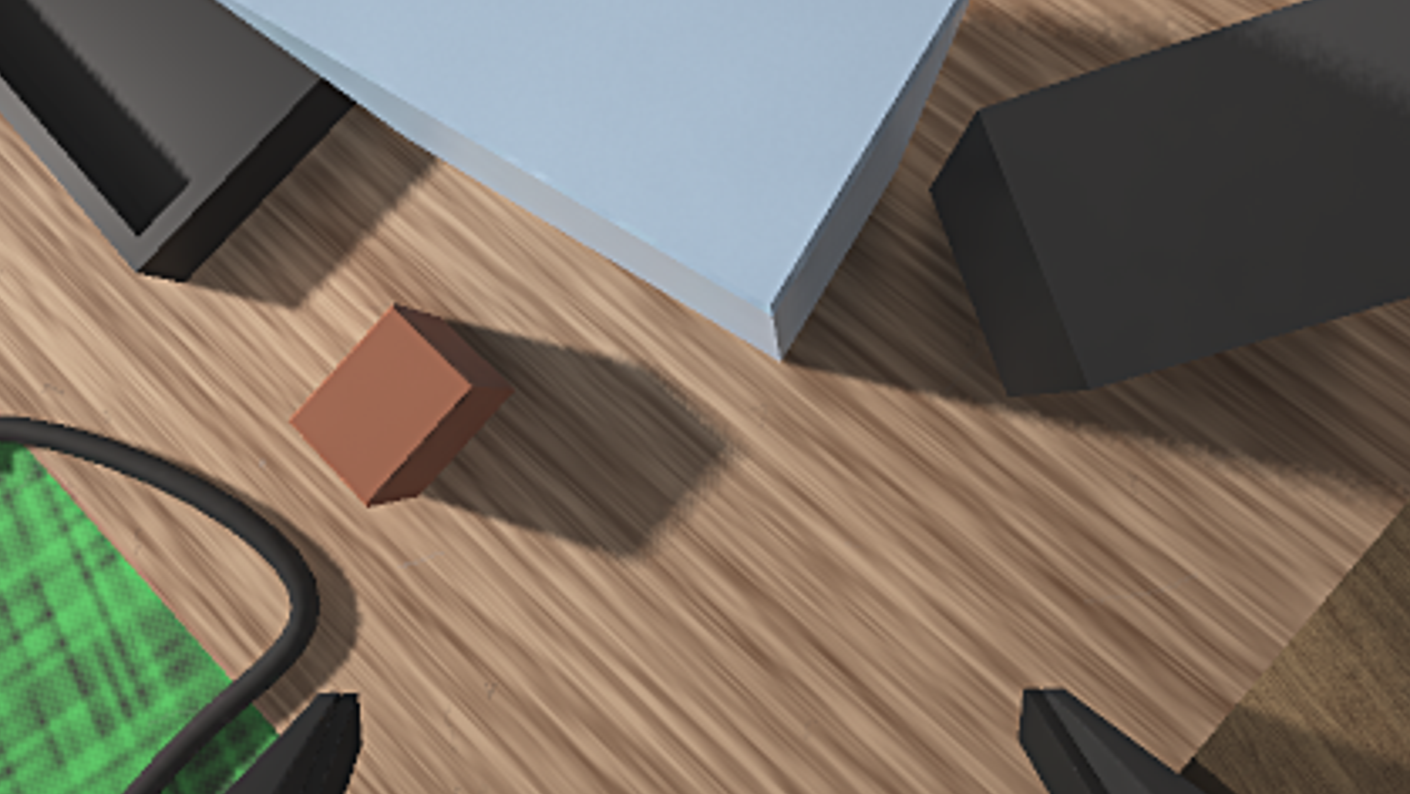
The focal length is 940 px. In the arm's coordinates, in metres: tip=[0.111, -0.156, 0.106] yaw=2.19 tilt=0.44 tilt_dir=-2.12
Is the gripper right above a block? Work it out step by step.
Block: at (402, 405)
Where the gripper would land: (718, 627)
Error right in the image ≈ -0.054 m
Error up in the image ≈ 0.042 m
Image right, in the arm's axes = (cos(yaw), sin(yaw)) = (cos(2.19), sin(2.19)) = (-0.580, 0.814)
Image up, in the arm's axes = (-sin(yaw), cos(yaw)) = (-0.814, -0.580)
Move = error right × image right + error up × image up = -0.054 × (-0.580, 0.814) + 0.042 × (-0.814, -0.580) = (-0.003, -0.068) m
New position = tip + move = (0.111, -0.156) + (-0.003, -0.068) = (0.108, -0.224) m
Length of the move = √((-0.003)² + (-0.068)²) = 0.068 m
Lined up (within 0.02 m)? 0.068 ≥ 0.02, so no
